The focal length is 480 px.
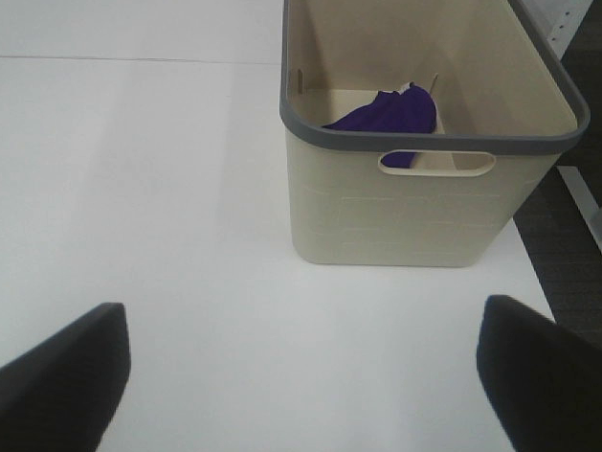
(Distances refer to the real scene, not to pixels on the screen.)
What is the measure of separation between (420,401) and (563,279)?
1.23 m

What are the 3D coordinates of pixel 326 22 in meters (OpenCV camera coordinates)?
(0.035, -0.276, 0.644)

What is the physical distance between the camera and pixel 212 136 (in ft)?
2.15

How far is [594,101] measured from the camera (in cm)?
197.6

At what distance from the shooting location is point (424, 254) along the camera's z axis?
1.695 feet

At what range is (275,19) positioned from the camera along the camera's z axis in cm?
83.7

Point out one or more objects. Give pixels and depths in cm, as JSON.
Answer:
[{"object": "folded purple towel", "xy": [387, 116], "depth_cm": 63.0}]

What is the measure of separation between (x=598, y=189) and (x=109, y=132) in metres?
1.67

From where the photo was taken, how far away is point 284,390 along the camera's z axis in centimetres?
45.8

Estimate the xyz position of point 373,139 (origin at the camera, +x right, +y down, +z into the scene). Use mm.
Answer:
(55, -65, 358)

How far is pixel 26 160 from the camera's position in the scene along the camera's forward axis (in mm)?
609

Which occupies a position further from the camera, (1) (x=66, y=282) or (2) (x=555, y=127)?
(1) (x=66, y=282)

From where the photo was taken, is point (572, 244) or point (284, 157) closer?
point (284, 157)

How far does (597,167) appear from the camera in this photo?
5.766 feet

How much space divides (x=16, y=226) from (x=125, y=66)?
312mm

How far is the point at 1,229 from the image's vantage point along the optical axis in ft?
1.80

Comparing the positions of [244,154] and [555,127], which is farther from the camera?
[244,154]

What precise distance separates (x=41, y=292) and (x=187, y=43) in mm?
466
